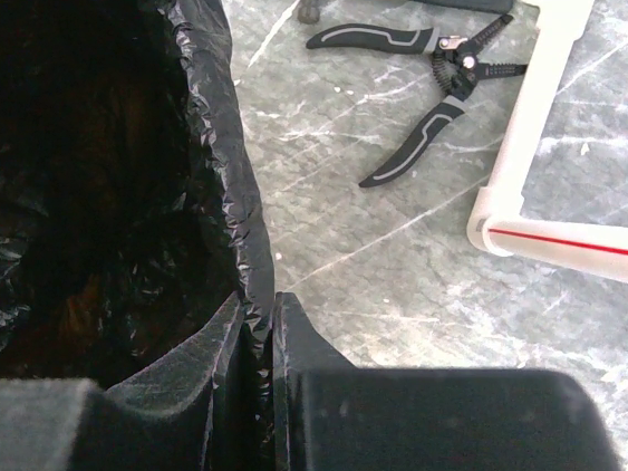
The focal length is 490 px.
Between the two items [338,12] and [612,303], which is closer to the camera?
[338,12]

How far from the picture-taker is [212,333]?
10.3 cm

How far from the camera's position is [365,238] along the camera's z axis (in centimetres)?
40.9

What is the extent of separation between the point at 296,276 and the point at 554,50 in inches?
10.42

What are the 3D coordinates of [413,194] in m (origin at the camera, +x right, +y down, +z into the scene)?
(0.081, -0.034, 0.407)

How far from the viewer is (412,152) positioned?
1.292ft

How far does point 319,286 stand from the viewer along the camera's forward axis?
411 mm

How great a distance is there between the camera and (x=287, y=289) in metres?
0.41

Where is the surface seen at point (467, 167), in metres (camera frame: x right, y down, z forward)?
(0.126, -0.055, 0.406)

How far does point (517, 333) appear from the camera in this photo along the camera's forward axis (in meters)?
0.42

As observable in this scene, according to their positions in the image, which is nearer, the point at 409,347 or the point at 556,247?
the point at 556,247

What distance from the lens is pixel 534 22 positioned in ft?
1.29

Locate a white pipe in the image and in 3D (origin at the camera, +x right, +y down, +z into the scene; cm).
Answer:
[528,108], at (16.3, -9.7, 38.1)

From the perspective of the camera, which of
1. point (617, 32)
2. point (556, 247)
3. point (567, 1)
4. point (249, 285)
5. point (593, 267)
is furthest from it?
point (617, 32)

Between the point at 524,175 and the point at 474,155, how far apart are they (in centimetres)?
4.3

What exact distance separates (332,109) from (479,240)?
0.16 m

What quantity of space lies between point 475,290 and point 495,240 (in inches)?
2.99

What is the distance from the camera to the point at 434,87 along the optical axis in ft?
1.31
